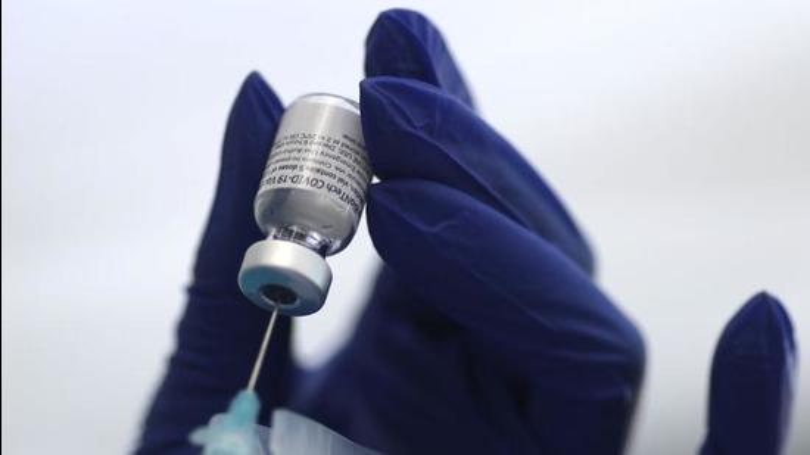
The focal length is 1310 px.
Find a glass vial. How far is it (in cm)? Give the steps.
Position in the image: (307, 205)
Opposite edges: (280, 311), (336, 96)
Apparent span = sqrt((336 - 280)^2 + (311 - 96)^2) = 222 px
Physical span ≈ 3.5 cm
Distance from the camera = focal length * physical span / apparent span = 1310 * 3.5 / 222 = 20.7 cm
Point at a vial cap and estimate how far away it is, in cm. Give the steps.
Position in the image: (284, 277)
Opposite edges: (242, 264), (327, 290)
Apparent span = sqrt((327 - 242)^2 + (290 - 264)^2) = 89 px
Physical span ≈ 1.4 cm
Distance from the camera = focal length * physical span / apparent span = 1310 * 1.4 / 89 = 20.6 cm
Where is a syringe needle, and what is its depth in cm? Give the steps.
Position in the image: (262, 352)
Opposite edges: (249, 389), (276, 309)
Apparent span = sqrt((276 - 249)^2 + (389 - 309)^2) = 84 px
Physical span ≈ 1.3 cm
Distance from the camera = focal length * physical span / apparent span = 1310 * 1.3 / 84 = 20.3 cm
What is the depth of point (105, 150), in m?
0.294
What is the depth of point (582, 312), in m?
0.227
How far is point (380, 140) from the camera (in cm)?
21.7
